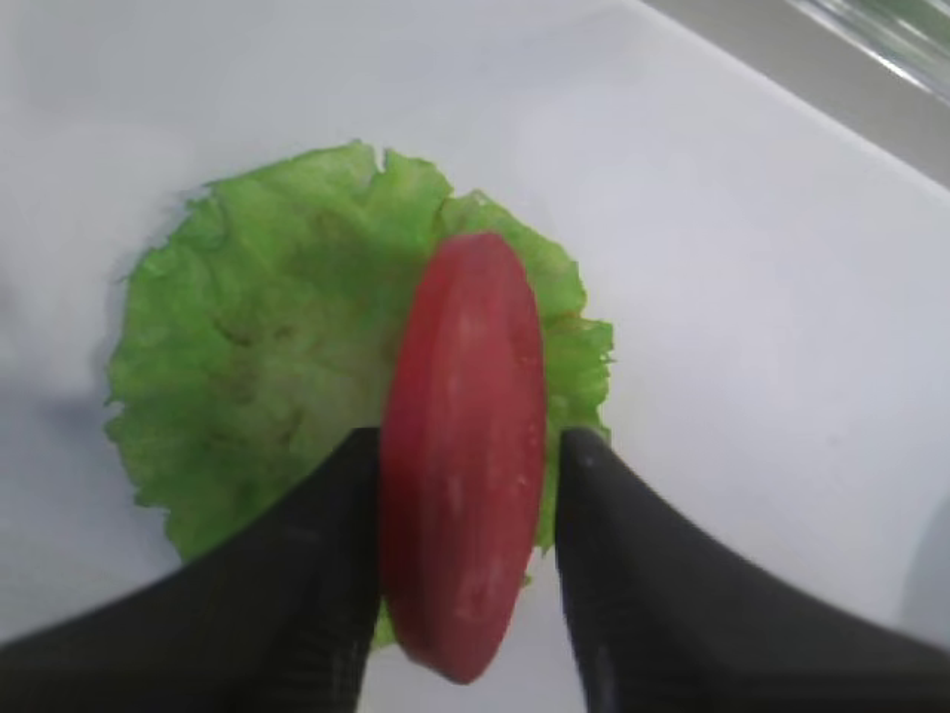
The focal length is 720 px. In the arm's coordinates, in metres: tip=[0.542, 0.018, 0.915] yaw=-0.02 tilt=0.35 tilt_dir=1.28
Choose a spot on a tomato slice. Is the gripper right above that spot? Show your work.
Tomato slice: pixel (463, 513)
Where the gripper would land: (476, 482)
Offset right in the image ≈ -0.003 m
Offset up in the image ≈ 0.000 m
Image right, in the arm's axes = (cos(yaw), sin(yaw)) = (cos(-0.02), sin(-0.02)) = (1.000, -0.020)
Image up, in the arm's axes = (-sin(yaw), cos(yaw)) = (0.020, 1.000)
Move = offset right * image right + offset up * image up = -0.003 * (1.000, -0.020) + 0.000 * (0.020, 1.000) = (-0.003, 0.000) m
Goal = tip + move = (0.542, 0.018) + (-0.003, 0.000) = (0.539, 0.018) m
Length of the move = sqrt((-0.003)^2 + 0.000^2) = 0.003 m
Lined up (within 0.02 m)? 0.003 < 0.02, so yes
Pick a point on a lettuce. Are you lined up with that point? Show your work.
Lettuce: pixel (254, 386)
Where the gripper would land: (476, 482)
Offset right in the image ≈ -0.046 m
Offset up in the image ≈ 0.010 m
Image right, in the arm's axes = (cos(yaw), sin(yaw)) = (cos(-0.02), sin(-0.02)) = (1.000, -0.020)
Image up, in the arm's axes = (-sin(yaw), cos(yaw)) = (0.020, 1.000)
Move = offset right * image right + offset up * image up = -0.046 * (1.000, -0.020) + 0.010 * (0.020, 1.000) = (-0.046, 0.011) m
Goal = tip + move = (0.542, 0.018) + (-0.046, 0.011) = (0.496, 0.029) m
Length of the move = sqrt((-0.046)^2 + 0.011^2) = 0.047 m
Lined up (within 0.02 m)? 0.047 >= 0.02, so no
